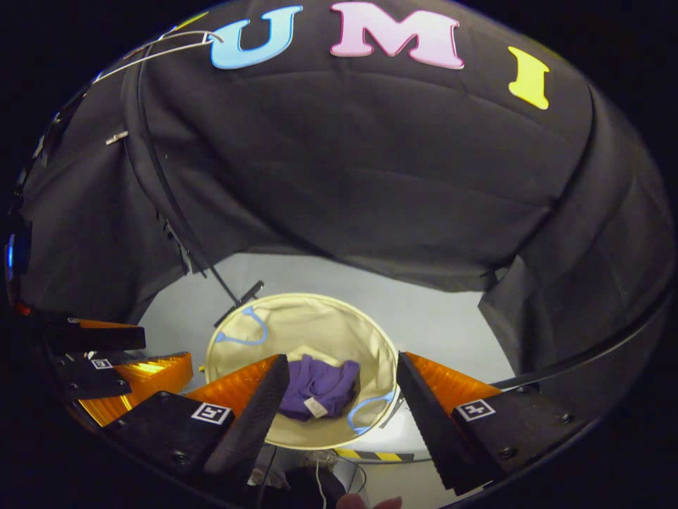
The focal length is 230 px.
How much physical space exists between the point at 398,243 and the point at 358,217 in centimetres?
19.7

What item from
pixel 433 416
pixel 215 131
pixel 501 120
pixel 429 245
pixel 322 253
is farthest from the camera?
pixel 322 253

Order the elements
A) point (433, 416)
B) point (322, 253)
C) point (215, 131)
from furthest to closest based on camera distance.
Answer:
point (322, 253)
point (215, 131)
point (433, 416)

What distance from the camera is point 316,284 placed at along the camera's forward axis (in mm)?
946

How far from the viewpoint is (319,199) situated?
0.77 m

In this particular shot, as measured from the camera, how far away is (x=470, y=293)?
856 millimetres

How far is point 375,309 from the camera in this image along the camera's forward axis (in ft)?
2.80

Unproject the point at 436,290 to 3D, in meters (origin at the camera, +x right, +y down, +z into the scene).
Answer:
(0.408, 0.172, 0.879)

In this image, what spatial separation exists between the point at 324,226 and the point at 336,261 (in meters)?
0.23

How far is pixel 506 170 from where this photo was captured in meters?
0.53

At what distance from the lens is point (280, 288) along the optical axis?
0.95 meters

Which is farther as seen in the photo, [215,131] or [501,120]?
[215,131]

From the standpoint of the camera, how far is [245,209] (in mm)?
916

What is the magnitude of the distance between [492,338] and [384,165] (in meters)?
0.85

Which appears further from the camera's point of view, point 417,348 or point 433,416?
point 417,348

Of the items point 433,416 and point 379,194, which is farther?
point 379,194

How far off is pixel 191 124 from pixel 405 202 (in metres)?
0.83

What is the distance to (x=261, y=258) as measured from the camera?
107.4 centimetres

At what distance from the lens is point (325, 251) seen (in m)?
0.97

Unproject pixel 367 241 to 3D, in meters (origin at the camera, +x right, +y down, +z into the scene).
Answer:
(0.110, -0.057, 0.866)

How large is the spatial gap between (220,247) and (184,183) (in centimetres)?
44.1

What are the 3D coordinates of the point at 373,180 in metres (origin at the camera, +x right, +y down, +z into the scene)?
(0.110, -0.265, 0.676)

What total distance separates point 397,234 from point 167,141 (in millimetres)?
1012
